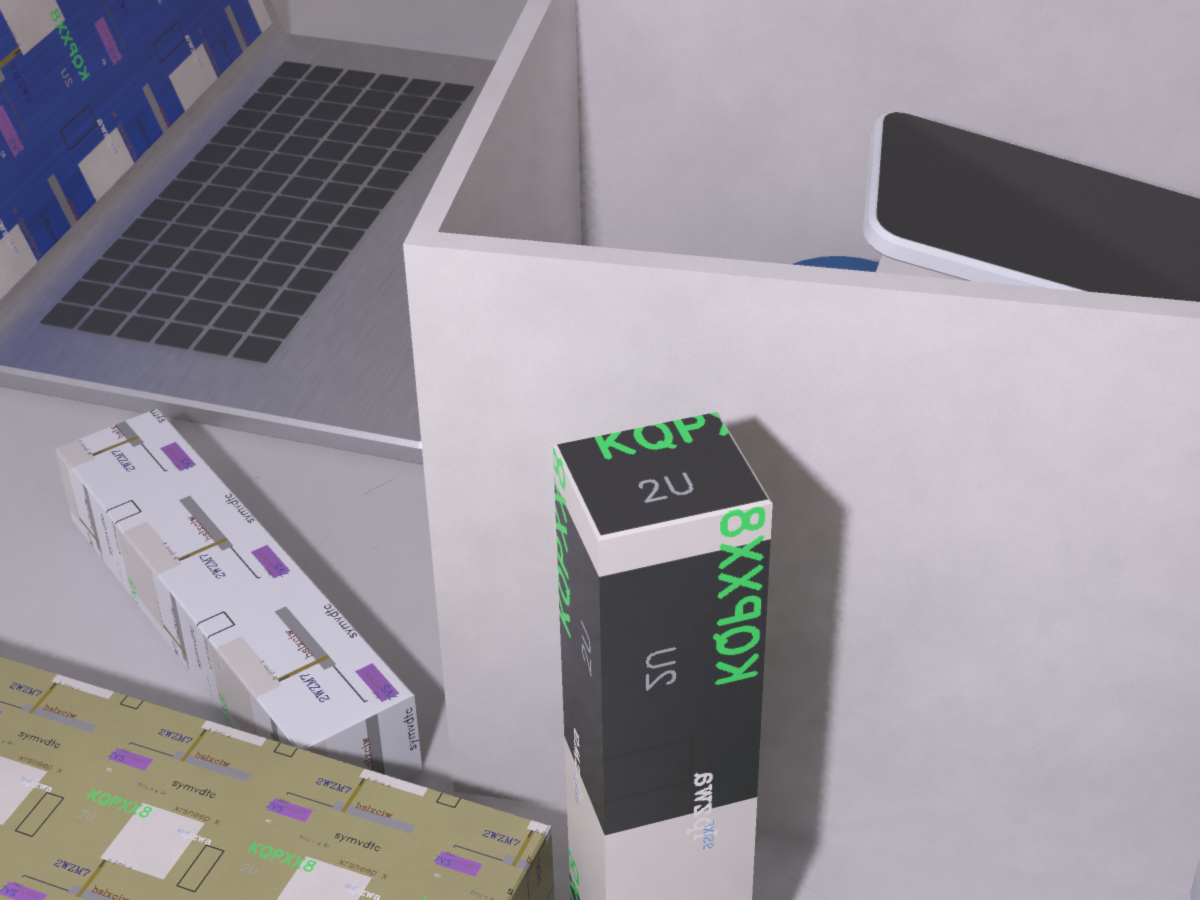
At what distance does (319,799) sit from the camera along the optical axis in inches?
23.08

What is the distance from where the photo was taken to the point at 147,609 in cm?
72.4

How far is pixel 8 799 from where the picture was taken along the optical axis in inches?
23.16

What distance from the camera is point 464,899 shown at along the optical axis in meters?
0.556

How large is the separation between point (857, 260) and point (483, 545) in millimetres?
191

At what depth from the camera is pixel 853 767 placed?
61.4 cm

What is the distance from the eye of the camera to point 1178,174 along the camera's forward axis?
26.64 inches

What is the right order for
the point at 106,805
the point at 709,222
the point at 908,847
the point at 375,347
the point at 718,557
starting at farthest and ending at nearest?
the point at 375,347
the point at 709,222
the point at 908,847
the point at 106,805
the point at 718,557

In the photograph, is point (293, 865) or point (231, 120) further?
point (231, 120)

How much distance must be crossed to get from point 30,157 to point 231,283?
0.110m

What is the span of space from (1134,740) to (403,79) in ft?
1.981

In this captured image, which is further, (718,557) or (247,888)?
(247,888)

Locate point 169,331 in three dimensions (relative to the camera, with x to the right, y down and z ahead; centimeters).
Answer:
(-19.1, -5.3, 85.7)

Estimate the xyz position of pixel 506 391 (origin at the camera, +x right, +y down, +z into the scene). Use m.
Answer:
(-0.027, -0.017, 0.547)

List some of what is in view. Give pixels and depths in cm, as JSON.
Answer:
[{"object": "laptop", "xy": [217, 215], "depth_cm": 93.6}]

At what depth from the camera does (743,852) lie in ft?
1.785

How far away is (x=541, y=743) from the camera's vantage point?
2.085ft

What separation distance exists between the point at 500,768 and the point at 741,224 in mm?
224
